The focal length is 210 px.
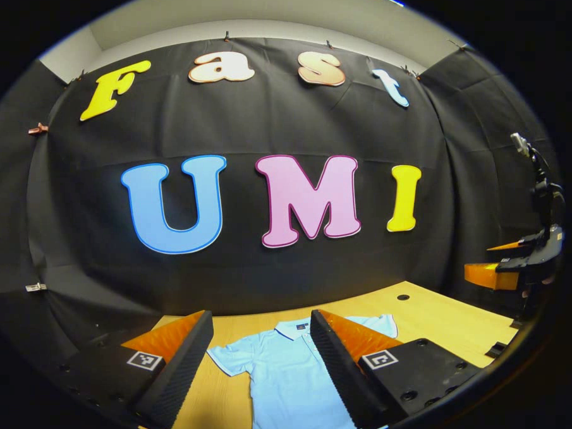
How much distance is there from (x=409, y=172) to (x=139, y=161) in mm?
990

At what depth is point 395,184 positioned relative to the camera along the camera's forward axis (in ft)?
2.359

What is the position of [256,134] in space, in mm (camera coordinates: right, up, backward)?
(-86, 284, -592)

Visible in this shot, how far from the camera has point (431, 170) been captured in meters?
0.759

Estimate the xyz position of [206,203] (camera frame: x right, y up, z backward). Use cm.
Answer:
(-22.4, 3.8, -55.1)

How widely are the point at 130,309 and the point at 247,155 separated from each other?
0.753 meters

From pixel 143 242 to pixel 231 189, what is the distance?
0.330 meters

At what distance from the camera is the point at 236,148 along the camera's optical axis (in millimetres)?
575

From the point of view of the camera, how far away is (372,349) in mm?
76

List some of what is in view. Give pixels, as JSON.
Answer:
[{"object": "wooden table", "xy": [440, 325]}, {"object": "light-blue polo shirt", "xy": [287, 382]}]

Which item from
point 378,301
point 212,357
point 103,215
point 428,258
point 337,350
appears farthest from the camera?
point 428,258

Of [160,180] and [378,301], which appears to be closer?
[160,180]

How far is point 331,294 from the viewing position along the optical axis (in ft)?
2.339

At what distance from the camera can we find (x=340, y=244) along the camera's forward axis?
2.252ft

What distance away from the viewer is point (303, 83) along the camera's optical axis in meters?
0.618

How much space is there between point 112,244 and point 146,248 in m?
0.134

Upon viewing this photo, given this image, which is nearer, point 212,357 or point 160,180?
point 212,357

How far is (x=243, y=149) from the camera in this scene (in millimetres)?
581
